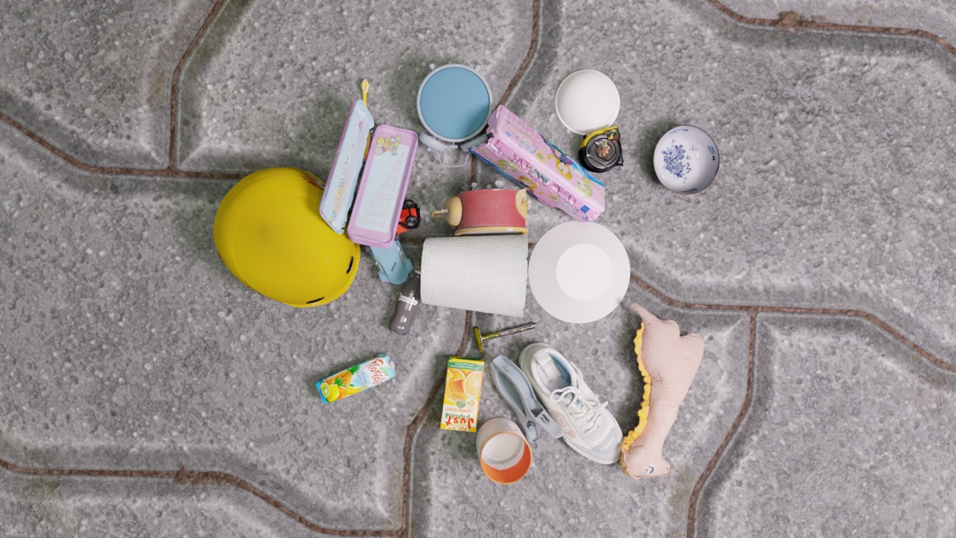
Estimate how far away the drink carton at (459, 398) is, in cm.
113.0
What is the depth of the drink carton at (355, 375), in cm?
112.0
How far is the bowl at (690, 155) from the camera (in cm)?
114.6
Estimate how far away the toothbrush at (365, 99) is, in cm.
112.5
